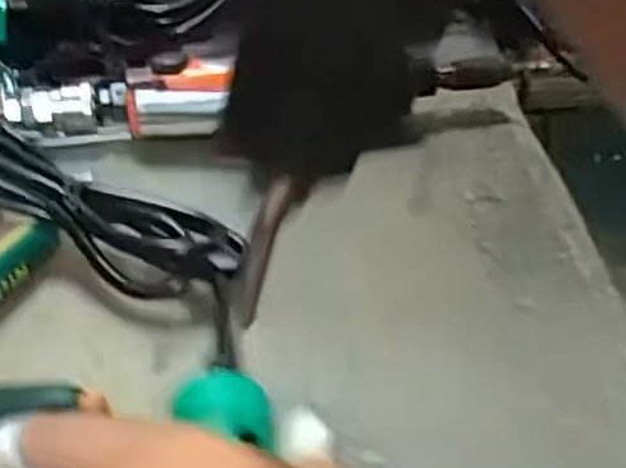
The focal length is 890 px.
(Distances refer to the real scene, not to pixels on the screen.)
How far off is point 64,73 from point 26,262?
17.5 cm

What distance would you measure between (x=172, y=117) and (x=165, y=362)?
152mm

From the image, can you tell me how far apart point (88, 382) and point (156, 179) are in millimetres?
137

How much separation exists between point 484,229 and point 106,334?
6.40 inches

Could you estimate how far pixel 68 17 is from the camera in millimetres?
505

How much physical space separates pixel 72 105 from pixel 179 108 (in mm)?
55

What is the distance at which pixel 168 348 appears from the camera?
32.3 centimetres

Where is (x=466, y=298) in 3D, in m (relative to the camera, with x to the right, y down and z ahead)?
(0.059, 0.025, 0.352)

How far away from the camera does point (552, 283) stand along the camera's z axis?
357 mm

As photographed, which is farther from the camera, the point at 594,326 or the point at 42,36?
the point at 42,36

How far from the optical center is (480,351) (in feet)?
1.075

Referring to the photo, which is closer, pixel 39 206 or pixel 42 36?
pixel 39 206

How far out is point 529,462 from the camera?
28.3cm

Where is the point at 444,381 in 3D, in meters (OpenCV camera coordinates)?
(0.045, 0.051, 0.315)

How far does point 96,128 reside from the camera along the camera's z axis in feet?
1.435

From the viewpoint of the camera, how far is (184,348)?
32.2 cm

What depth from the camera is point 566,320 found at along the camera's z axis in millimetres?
342

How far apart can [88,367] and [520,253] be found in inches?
7.01

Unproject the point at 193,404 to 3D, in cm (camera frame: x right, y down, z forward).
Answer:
(-3.5, 5.0, 25.6)

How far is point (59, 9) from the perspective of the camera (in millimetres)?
500
